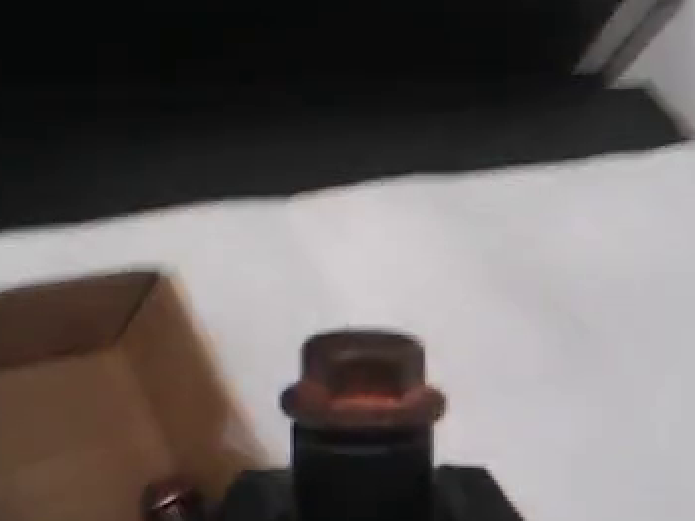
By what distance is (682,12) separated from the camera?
65.7cm

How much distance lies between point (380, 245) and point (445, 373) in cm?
6.3

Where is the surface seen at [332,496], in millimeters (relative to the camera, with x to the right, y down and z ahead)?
(-2, 25, 105)

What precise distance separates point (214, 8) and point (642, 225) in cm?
23.9

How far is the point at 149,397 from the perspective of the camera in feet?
1.065

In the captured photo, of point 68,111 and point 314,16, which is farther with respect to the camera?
point 314,16

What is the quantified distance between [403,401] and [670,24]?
0.620 m

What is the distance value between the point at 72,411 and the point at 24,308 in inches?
1.48

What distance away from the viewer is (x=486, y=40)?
1.797 feet

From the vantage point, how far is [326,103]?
459mm

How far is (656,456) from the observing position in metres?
0.410

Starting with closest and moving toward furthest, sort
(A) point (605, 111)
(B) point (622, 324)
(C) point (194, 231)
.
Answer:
(C) point (194, 231)
(B) point (622, 324)
(A) point (605, 111)

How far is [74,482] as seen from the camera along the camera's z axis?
0.298 m

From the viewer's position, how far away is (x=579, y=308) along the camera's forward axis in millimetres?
444

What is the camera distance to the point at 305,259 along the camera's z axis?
15.39 inches

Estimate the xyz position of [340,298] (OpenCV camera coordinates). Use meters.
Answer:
(-0.003, 0.015, 0.387)

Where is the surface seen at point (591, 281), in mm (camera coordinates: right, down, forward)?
(115, 10, 458)

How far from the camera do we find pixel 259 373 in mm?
349

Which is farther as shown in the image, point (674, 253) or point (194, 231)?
point (674, 253)

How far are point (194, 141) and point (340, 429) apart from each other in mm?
317

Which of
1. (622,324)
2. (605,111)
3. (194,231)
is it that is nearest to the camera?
(194,231)
